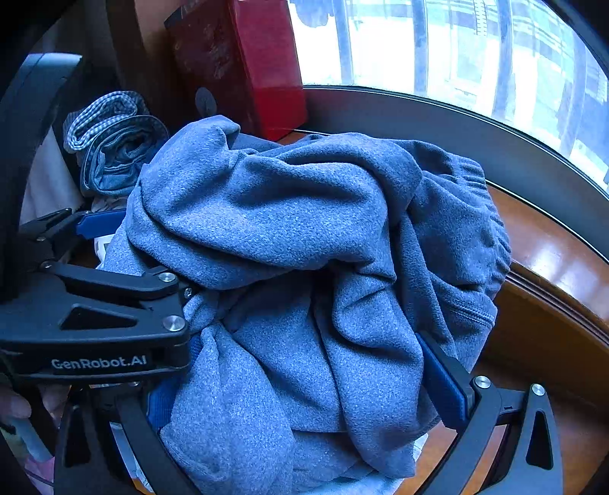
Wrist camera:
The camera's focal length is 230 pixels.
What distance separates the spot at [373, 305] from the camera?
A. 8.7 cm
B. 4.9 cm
A
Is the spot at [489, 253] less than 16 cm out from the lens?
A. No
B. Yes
B
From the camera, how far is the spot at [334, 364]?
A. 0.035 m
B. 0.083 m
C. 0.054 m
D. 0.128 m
B
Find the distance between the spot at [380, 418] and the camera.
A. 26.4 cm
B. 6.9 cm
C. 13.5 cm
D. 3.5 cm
B
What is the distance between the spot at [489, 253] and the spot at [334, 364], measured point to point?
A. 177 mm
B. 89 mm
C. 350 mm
B
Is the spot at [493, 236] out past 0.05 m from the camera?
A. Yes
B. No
A
